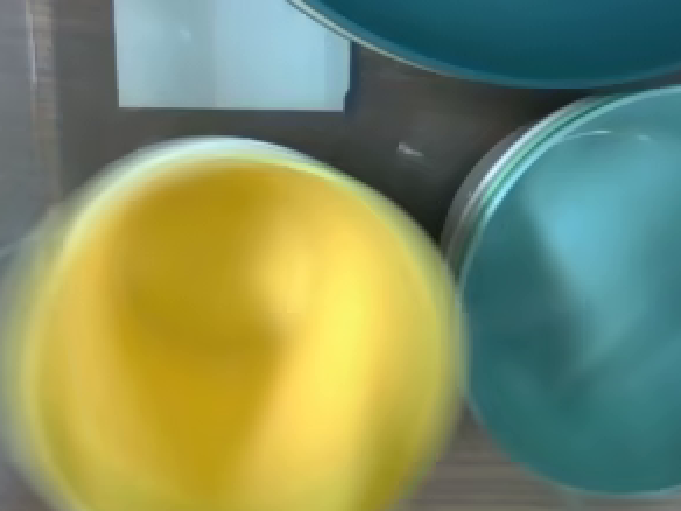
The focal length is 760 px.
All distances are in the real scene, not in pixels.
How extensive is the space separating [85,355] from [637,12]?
169 millimetres

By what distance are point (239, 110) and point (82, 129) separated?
0.049 m

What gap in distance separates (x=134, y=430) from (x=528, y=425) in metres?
0.134

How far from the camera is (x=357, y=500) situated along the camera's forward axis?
14.5 cm

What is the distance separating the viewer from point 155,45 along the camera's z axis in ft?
0.781

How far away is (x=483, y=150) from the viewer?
260mm

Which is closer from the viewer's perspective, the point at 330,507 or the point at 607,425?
the point at 330,507

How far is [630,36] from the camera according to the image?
20.3cm

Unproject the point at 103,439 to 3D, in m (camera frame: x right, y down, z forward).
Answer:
(-0.045, 0.035, 0.144)

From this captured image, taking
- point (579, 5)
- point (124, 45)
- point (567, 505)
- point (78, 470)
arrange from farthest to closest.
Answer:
point (567, 505) → point (124, 45) → point (579, 5) → point (78, 470)

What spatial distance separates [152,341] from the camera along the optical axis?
15.4 cm

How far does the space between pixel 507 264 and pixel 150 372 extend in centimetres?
14.3

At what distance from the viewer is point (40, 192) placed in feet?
0.807

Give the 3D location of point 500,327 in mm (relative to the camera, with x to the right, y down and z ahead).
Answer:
(55, 25, 260)

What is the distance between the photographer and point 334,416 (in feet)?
0.497

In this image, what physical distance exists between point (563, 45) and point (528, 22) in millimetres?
16

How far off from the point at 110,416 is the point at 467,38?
0.132 meters

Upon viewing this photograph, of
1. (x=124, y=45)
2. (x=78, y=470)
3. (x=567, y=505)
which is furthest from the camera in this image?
(x=567, y=505)

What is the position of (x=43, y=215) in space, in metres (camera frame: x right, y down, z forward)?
(-0.096, -0.013, 0.248)

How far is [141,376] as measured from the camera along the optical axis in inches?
6.00

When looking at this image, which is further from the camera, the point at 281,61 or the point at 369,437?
the point at 281,61

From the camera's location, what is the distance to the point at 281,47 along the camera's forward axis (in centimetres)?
24.3

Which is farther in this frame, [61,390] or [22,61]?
[22,61]
